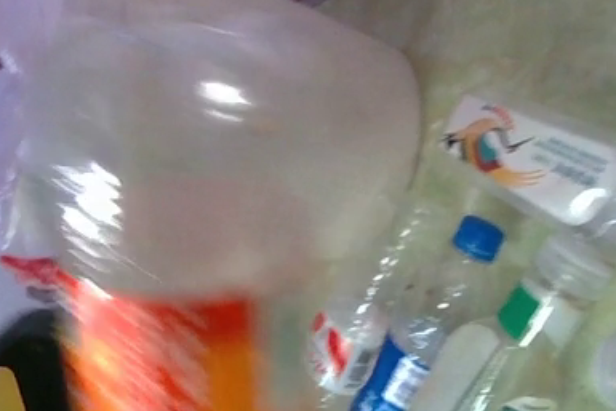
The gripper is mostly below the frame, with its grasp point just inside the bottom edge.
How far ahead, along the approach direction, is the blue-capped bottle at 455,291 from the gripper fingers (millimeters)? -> Looks like 285 mm.
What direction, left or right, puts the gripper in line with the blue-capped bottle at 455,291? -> Pretty sure it's right.
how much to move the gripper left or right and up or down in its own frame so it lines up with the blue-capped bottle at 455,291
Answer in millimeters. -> You'd move 93 mm to the right and 202 mm down.
